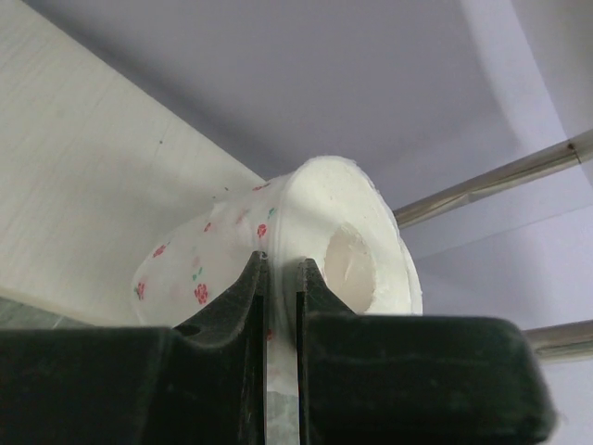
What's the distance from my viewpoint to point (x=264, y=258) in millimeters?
The depth is 135 millimeters.

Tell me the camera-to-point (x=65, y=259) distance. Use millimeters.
About 228 millimeters.

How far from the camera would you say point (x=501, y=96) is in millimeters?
357 millimeters or so.

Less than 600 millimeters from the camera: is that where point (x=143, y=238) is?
yes

